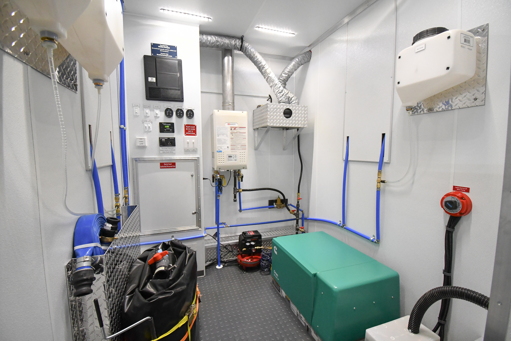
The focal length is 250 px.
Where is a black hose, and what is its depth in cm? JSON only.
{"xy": [443, 296], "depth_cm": 116.5}
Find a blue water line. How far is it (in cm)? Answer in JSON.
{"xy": [378, 190], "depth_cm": 168.5}
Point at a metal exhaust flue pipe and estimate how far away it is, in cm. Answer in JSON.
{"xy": [227, 80], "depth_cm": 237.7}
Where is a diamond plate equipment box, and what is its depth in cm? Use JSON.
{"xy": [280, 116], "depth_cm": 228.4}
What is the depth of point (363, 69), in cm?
181.9
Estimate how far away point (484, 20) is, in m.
1.219
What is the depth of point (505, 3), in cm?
114.9
